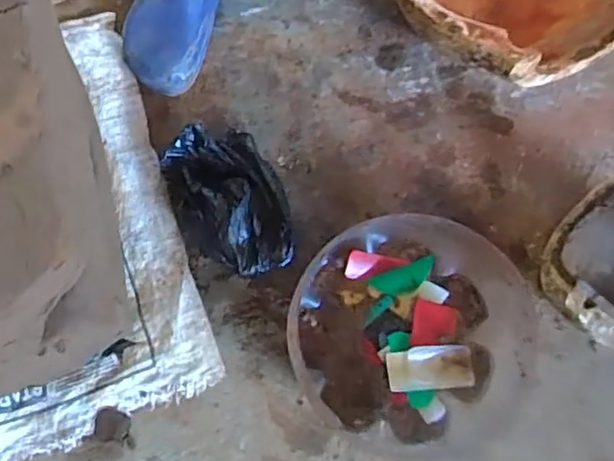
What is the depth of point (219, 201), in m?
0.693
